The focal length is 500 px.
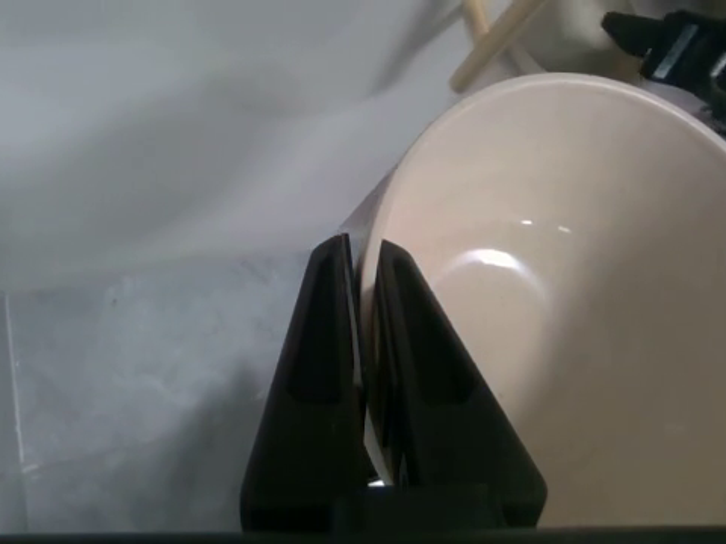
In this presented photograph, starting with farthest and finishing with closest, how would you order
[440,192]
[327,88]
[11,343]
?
[11,343]
[327,88]
[440,192]

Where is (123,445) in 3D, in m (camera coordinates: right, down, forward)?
(-0.326, 0.236, 0.651)

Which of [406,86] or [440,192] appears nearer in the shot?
[440,192]

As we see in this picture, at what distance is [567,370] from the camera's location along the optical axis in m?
0.18

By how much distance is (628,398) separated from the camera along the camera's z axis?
0.17m

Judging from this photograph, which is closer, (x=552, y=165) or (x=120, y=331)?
(x=552, y=165)

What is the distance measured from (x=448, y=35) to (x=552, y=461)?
0.21 metres

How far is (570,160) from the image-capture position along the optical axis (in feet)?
0.52

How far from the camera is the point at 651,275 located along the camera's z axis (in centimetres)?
17.4

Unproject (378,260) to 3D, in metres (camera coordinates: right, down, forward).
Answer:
(0.003, -0.002, 0.106)

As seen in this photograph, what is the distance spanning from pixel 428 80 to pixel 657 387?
21.4 cm

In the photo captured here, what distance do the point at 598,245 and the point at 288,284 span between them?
1.963 feet

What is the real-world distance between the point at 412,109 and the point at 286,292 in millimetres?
447

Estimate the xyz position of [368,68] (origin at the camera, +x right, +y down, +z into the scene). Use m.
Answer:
(0.003, -0.111, 0.274)

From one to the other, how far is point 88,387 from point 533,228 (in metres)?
0.66

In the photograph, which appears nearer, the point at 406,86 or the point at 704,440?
the point at 704,440

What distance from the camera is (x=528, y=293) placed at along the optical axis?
0.18m

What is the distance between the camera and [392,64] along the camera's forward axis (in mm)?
276

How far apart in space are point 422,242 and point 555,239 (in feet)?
0.17

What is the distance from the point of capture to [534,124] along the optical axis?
0.14 meters

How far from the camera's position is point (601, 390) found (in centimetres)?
17.4

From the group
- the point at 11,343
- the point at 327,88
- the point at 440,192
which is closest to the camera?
the point at 440,192

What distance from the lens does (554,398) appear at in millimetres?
175
